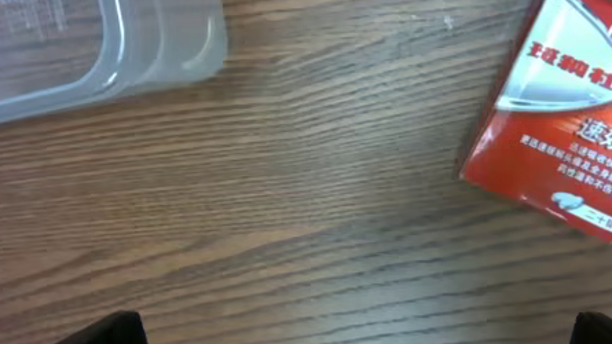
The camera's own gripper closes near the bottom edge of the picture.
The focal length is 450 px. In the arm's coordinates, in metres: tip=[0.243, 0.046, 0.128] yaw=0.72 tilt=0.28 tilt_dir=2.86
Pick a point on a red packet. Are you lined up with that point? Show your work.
Red packet: at (609, 72)
Going straight down, the gripper lands at: (393, 189)
Error right in the image ~ 0.086 m
Error up in the image ~ 0.059 m
Image right, in the arm's axes = (cos(yaw), sin(yaw)) = (cos(0.72), sin(0.72)) = (0.752, 0.659)
Image up, in the arm's axes = (-sin(yaw), cos(yaw)) = (-0.659, 0.752)
Move = error right * image right + error up * image up = 0.086 * (0.752, 0.659) + 0.059 * (-0.659, 0.752) = (0.026, 0.101) m
Target = tip + move = (0.243, 0.046) + (0.026, 0.101) = (0.269, 0.147) m
Distance to move = sqrt(0.026**2 + 0.101**2) = 0.104 m
Lined up (within 0.02 m)? 0.104 >= 0.02, so no
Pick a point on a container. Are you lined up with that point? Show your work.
Container: at (69, 14)
Going straight down, the gripper lands at: (393, 189)
Error right in the image ~ -0.180 m
Error up in the image ~ 0.092 m
Image right, in the arm's axes = (cos(yaw), sin(yaw)) = (cos(0.72), sin(0.72)) = (0.752, 0.659)
Image up, in the arm's axes = (-sin(yaw), cos(yaw)) = (-0.659, 0.752)
Move = error right * image right + error up * image up = -0.180 * (0.752, 0.659) + 0.092 * (-0.659, 0.752) = (-0.196, -0.049) m
Target = tip + move = (0.243, 0.046) + (-0.196, -0.049) = (0.047, -0.003) m
Distance to move = sqrt((-0.196)**2 + (-0.049)**2) = 0.202 m
Lined up (within 0.02 m)? 0.202 >= 0.02, so no
